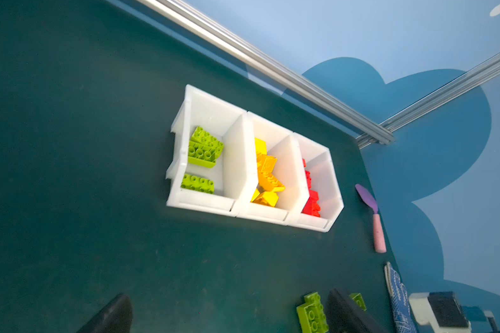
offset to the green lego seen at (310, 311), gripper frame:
right: 6.1 in, down: 11.2 in, forward: 7.0 in
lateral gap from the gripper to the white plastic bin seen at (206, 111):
left: 1.2 in
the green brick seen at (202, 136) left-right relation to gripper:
left
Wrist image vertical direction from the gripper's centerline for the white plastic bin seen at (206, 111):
up
